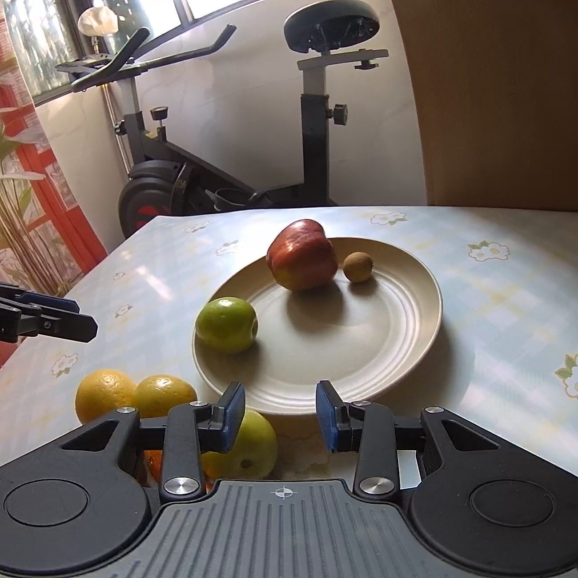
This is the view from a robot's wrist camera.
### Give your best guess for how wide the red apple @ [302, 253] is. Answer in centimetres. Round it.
The red apple @ [302, 253]: about 6 cm.

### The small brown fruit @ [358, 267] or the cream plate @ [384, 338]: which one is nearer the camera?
The cream plate is nearer.

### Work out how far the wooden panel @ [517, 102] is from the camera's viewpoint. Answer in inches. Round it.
Depth: 10 in.

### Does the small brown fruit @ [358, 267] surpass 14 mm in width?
Yes

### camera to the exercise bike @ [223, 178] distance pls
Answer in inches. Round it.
It's 35 in away.

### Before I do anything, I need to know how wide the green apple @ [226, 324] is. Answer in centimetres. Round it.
Probably around 5 cm.

